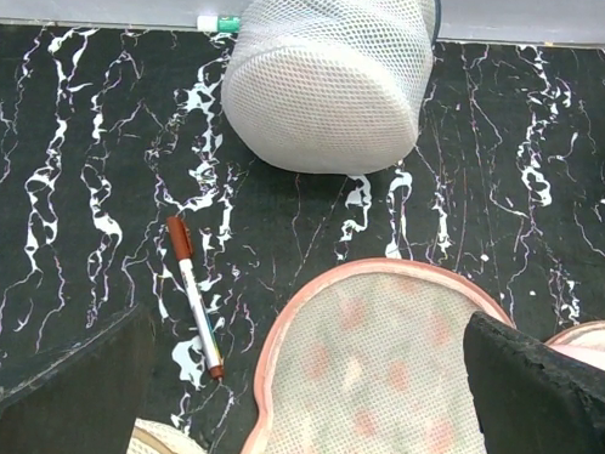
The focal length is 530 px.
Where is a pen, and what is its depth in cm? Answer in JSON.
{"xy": [176, 228], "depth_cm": 43.6}
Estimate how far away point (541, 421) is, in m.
0.097
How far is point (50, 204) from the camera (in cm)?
45.0
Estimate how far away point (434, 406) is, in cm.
39.4
